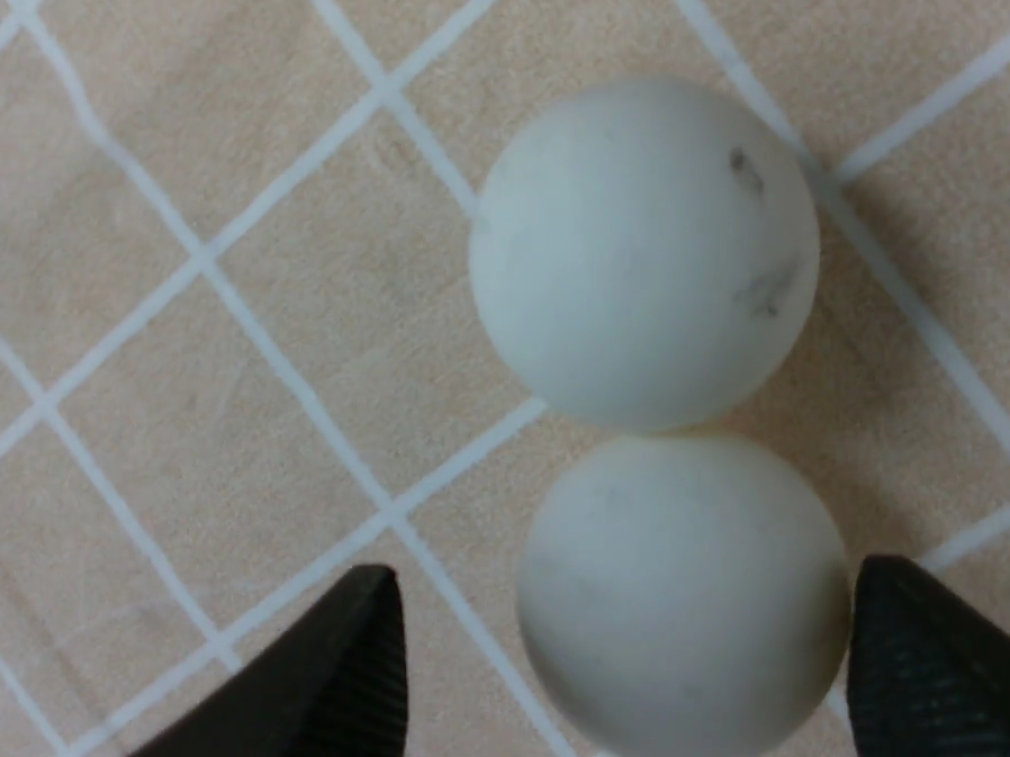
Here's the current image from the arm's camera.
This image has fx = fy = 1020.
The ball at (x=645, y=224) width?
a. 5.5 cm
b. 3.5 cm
b.
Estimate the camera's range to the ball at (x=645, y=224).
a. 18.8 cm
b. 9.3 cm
b.
